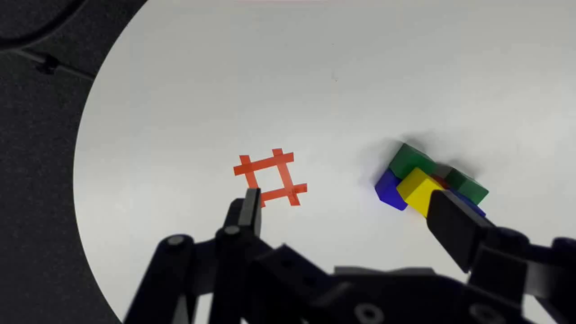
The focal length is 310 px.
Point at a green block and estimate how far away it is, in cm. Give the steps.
Location: (411, 159)
Edge pixels: (405, 177), (421, 152)
Size in the image = sqrt((421 - 405)^2 + (177 - 152)^2) = 30 px
Physical size ≈ 4.9 cm
Depth = focal length * physical size / size in the image = 310 * 4.9 / 30 = 50.6 cm
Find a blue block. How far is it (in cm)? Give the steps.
Location: (387, 191)
Edge pixels: (379, 179), (406, 205)
Size in the image = sqrt((406 - 379)^2 + (205 - 179)^2) = 37 px
Physical size ≈ 6.4 cm
Depth = focal length * physical size / size in the image = 310 * 6.4 / 37 = 53.6 cm
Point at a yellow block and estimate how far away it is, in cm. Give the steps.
Location: (416, 187)
Edge pixels: (409, 205), (430, 177)
Size in the image = sqrt((430 - 409)^2 + (205 - 177)^2) = 35 px
Physical size ≈ 5.3 cm
Depth = focal length * physical size / size in the image = 310 * 5.3 / 35 = 46.9 cm
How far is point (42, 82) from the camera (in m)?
1.369
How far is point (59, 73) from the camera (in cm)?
135.1
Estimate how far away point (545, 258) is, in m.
0.105
